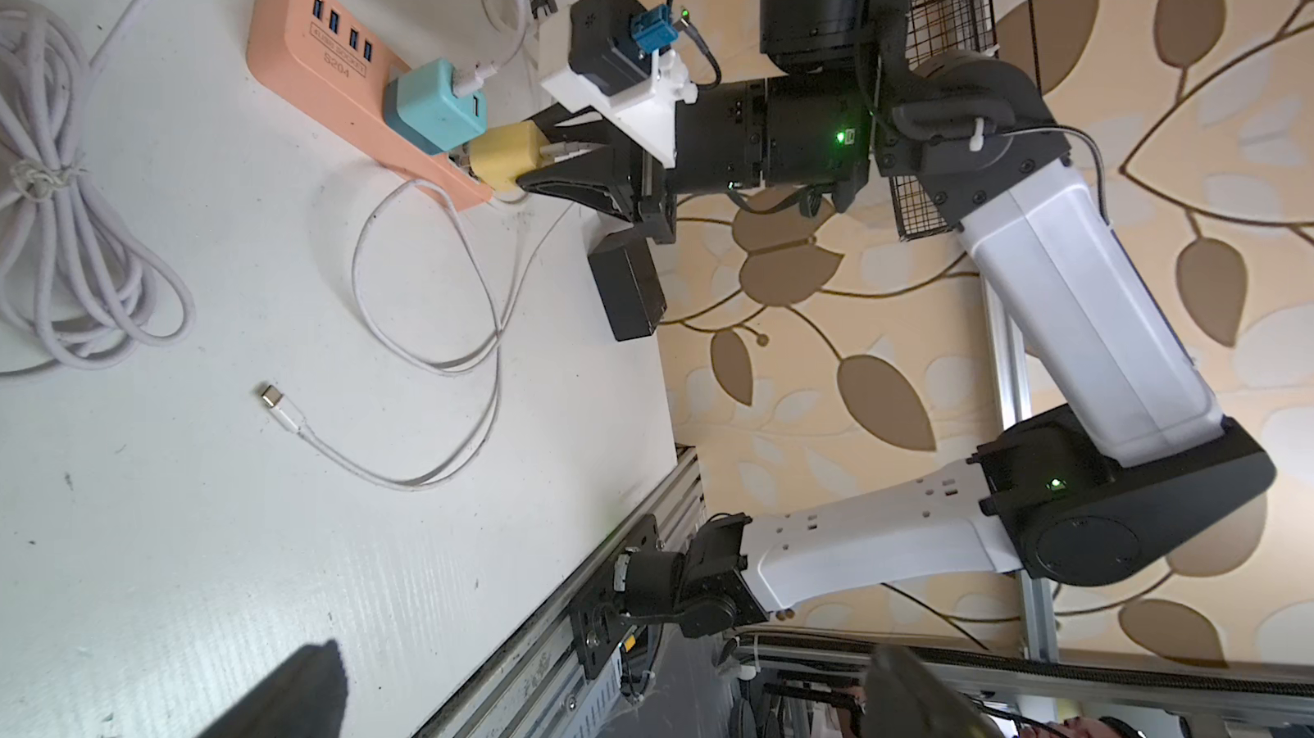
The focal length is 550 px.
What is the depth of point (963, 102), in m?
0.281
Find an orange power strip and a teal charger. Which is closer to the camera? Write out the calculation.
Orange power strip: pixel (313, 55), depth ≈ 27.9 cm
Teal charger: pixel (438, 120), depth ≈ 31.5 cm
Comparison: 27.9 < 31.5
Closer: orange power strip
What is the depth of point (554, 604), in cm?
45.8
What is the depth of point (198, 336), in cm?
24.3
